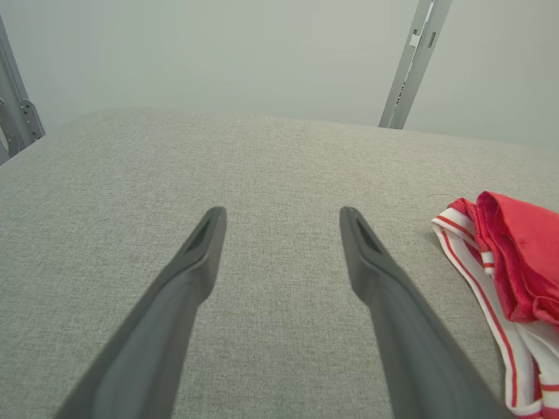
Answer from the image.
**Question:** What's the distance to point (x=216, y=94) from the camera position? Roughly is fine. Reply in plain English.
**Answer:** From the viewpoint of this photo, point (x=216, y=94) is 74 cm away.

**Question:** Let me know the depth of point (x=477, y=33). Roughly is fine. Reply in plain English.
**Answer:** Seen from the camera, point (x=477, y=33) lies at a depth of 66 cm.

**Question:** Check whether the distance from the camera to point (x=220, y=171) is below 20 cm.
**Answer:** no

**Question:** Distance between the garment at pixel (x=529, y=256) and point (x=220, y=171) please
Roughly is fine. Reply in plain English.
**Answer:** The straight-line distance between the garment at pixel (x=529, y=256) and point (x=220, y=171) is 27 cm.

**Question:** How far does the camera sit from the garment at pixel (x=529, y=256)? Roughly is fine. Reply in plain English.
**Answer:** From the viewpoint of this photo, the garment at pixel (x=529, y=256) is 20 cm away.

